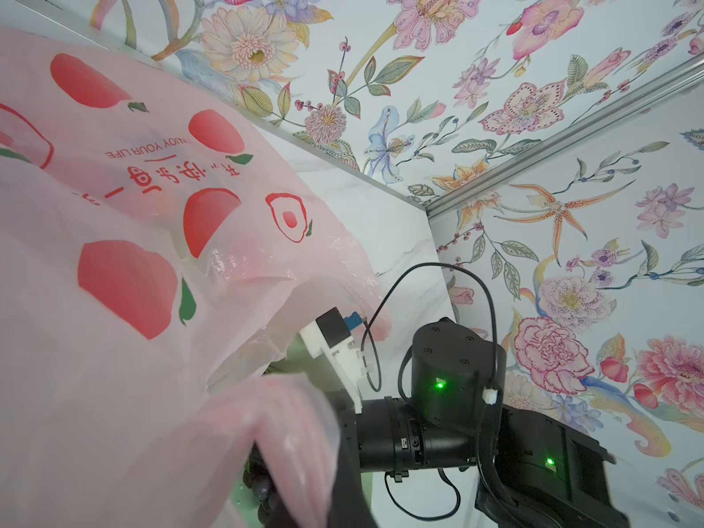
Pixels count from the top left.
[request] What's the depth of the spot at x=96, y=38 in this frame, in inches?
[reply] 13 in or so.
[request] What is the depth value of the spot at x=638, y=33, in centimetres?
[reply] That's 55 cm.
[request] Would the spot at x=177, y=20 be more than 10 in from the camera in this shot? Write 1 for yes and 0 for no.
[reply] 1
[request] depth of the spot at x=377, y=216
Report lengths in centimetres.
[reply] It's roughly 67 cm from the lens.
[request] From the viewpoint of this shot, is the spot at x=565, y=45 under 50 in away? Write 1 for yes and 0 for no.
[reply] 1
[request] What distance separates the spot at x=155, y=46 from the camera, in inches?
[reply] I'd estimate 15 in.
